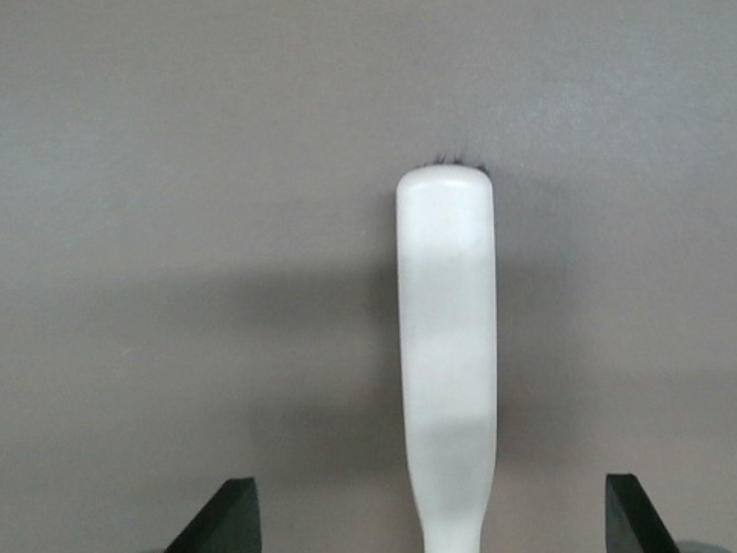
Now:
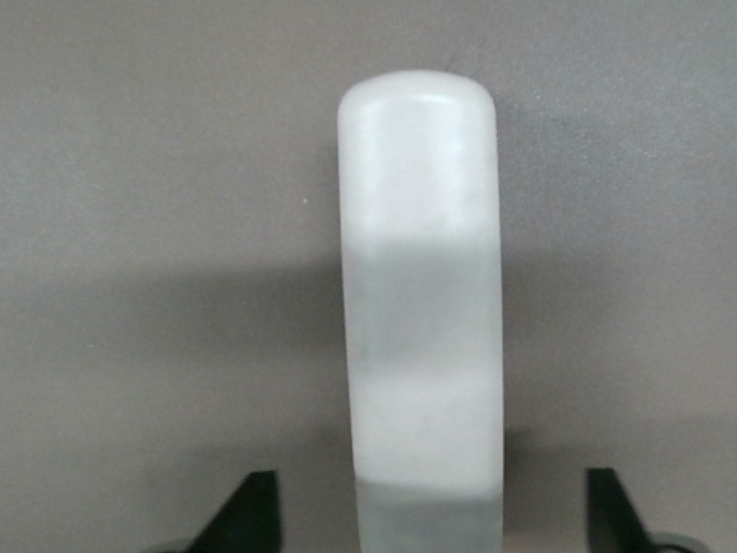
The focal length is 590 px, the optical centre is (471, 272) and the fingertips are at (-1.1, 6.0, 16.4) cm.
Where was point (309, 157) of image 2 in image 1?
[367, 204]
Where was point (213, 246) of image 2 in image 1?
[298, 262]
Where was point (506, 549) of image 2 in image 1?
[501, 474]
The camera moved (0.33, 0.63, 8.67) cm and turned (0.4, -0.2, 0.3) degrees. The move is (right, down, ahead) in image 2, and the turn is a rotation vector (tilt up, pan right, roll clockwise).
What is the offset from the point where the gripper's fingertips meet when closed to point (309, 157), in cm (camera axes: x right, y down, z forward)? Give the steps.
Same point in image 1: (367, 204)
Lens distortion: small
Without the rotation = (367, 204) rotated by (-0.4, 0.2, -0.3) degrees = (369, 209)
Parallax in x = 369 - 309 = 60 px
Pixels from centre = 369 - 471 = -102 px
Depth = (focal length * move right - pixels from centre * move ahead) / parallax = (590 * 0.33 - (-102) * 8.67) / 60 = (194.7 - (-884.34)) / 60 = 1079.04 / 60 = 18.0 cm
Right of the camera = (x - centre x) * depth / focal length = (309 - 471) * 18.0 / 590 = -4.9 cm
Down from the camera = (y - centre y) * depth / focal length = (157 - 272) * 18.0 / 590 = -3.5 cm
Offset = (right, down, depth) - fingertips = (-4.9, -3.5, 18.0) - (-1.1, 6.0, 16.4) = (-3.8, -9.5, 1.6) cm
Between the fingers? no
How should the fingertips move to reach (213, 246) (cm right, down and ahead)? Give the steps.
Same point in image 1: (298, 262)
Lens distortion: small
Without the rotation = (298, 262) rotated by (-0.4, 0.2, -0.3) degrees = (300, 267)
Parallax in x = 300 - 213 = 87 px
Pixels from centre = 300 - 471 = -171 px
Depth = (focal length * move right - pixels from centre * move ahead) / parallax = (590 * 0.33 - (-171) * 8.67) / 87 = (194.7 - (-1482.57)) / 87 = 1677.27 / 87 = 19.3 cm
Right of the camera = (x - centre x) * depth / focal length = (213 - 471) * 19.3 / 590 = -8.4 cm
Down from the camera = (y - centre y) * depth / focal length = (246 - 272) * 19.3 / 590 = -0.9 cm
Offset = (right, down, depth) - fingertips = (-8.4, -0.9, 19.3) - (-1.1, 6.0, 16.4) = (-7.3, -6.9, 2.9) cm
Between the fingers? no
